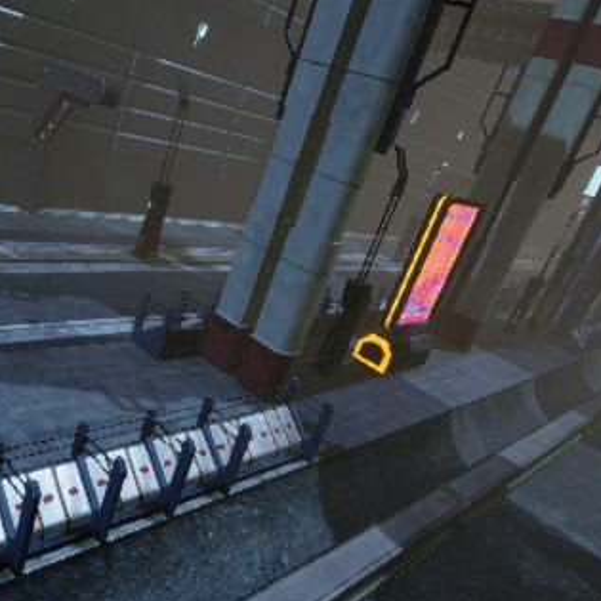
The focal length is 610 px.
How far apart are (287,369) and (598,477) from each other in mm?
10979

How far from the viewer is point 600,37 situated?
63.3 feet

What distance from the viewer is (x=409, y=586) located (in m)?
10.9

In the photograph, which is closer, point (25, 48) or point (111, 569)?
point (111, 569)

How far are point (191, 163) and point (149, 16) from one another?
5972 millimetres

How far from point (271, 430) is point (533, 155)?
45.1 feet

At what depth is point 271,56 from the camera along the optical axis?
26877 mm

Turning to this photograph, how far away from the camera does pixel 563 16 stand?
19.8 meters

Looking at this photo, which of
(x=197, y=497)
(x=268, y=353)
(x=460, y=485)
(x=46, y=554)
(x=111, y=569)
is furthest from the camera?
(x=460, y=485)

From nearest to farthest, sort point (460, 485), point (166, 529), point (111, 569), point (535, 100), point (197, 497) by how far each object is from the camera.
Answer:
point (111, 569), point (166, 529), point (197, 497), point (460, 485), point (535, 100)

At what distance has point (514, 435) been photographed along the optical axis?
1900 centimetres

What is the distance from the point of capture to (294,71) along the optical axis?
1213cm

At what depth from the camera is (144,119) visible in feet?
74.6

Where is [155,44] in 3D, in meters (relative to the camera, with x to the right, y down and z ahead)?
(-5.39, -9.21, 22.04)

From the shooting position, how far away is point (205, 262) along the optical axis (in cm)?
2150

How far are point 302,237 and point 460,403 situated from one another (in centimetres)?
764

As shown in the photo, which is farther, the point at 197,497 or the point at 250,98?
the point at 250,98

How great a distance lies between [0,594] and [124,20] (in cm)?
1950

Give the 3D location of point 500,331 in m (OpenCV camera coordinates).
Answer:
(7.80, 1.33, 26.50)

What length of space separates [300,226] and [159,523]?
6.36m

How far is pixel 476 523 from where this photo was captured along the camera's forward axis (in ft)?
45.1

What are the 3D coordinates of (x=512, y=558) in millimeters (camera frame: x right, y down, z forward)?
(4149, 5258, 13024)

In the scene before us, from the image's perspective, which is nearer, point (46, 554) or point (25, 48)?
point (46, 554)
